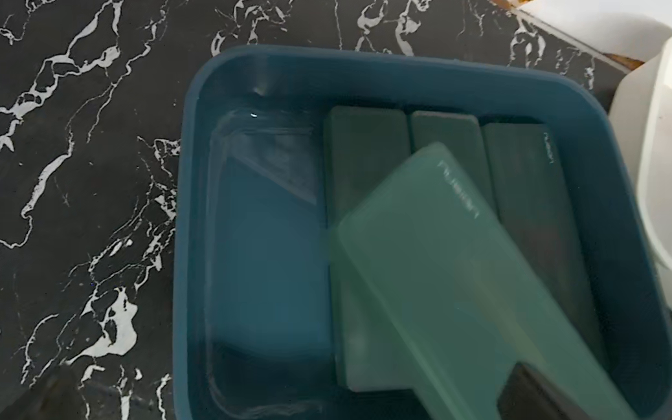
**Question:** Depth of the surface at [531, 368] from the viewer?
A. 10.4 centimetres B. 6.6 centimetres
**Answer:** A

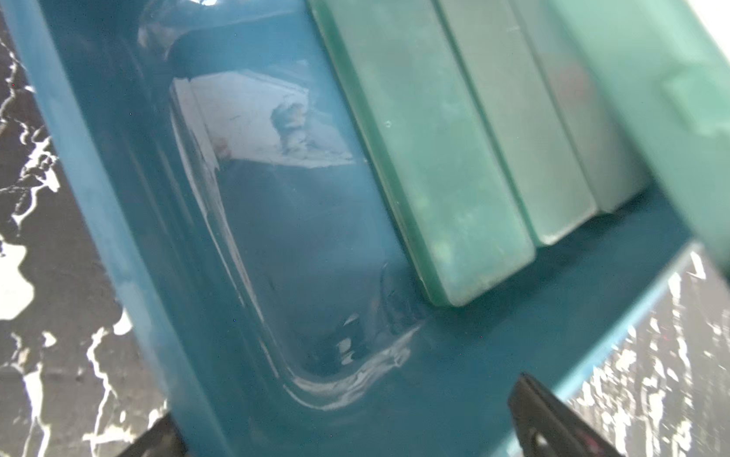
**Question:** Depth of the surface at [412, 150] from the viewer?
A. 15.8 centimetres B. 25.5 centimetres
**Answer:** A

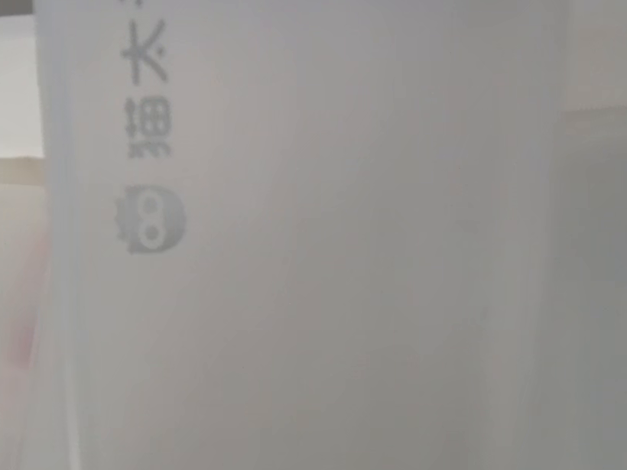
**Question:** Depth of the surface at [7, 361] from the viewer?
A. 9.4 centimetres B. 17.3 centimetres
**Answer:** B

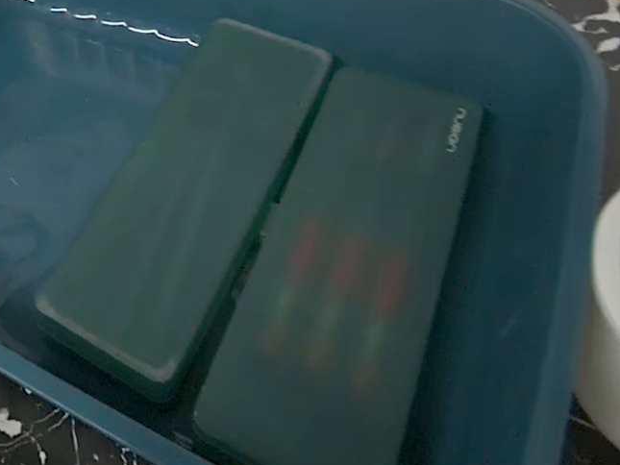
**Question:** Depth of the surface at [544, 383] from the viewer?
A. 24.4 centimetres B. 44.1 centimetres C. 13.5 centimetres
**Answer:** A

